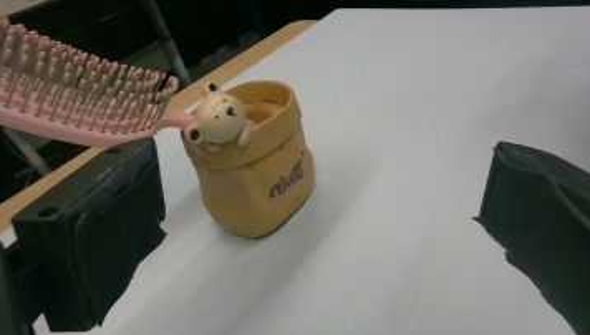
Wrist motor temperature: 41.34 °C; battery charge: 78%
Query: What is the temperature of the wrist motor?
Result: The wrist motor temperature is 41.34 °C.
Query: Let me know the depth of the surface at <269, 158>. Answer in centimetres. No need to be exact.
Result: 22
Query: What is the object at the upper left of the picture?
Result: It is a pink hairbrush.
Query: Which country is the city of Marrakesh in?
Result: Marrakesh is in Morocco.
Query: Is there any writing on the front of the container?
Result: Yes, there is.
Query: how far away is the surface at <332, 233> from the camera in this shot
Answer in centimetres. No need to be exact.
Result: 24
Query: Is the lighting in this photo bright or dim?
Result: Dim
